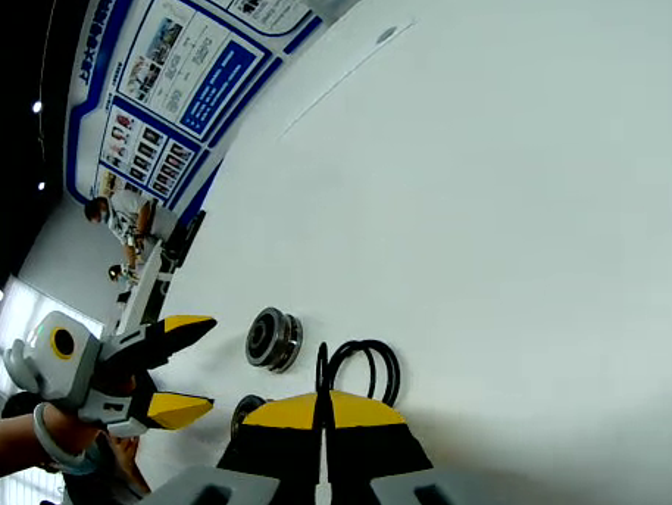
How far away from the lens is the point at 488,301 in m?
0.11

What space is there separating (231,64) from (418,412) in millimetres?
2469

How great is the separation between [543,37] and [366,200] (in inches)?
6.96

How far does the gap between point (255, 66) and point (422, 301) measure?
237.9 cm

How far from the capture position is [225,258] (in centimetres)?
40.2

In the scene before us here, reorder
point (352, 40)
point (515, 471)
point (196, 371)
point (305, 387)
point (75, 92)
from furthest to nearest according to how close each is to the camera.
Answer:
1. point (75, 92)
2. point (352, 40)
3. point (196, 371)
4. point (305, 387)
5. point (515, 471)

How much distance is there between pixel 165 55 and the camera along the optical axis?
1.79 m

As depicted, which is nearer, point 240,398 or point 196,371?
point 240,398

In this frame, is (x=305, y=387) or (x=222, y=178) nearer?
(x=305, y=387)

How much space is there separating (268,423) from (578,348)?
0.327 feet

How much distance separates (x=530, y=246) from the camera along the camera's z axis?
107 mm

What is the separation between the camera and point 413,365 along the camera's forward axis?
12.4 centimetres

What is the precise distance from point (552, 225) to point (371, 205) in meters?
0.12

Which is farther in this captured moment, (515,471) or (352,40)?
(352,40)

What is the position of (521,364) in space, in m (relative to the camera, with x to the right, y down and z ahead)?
(0.065, 0.039, 0.089)

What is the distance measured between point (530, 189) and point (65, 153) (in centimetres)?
437.7

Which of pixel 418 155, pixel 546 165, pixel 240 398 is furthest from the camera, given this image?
pixel 240 398

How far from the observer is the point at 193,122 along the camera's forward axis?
93.93 inches

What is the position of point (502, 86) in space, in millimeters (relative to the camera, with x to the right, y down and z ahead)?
(104, -102, 153)

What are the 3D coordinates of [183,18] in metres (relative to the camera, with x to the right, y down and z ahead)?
(-1.072, -1.667, 1.550)

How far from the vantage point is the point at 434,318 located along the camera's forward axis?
12.8 cm

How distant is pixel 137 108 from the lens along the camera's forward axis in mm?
2203

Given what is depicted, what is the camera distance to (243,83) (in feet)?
6.80
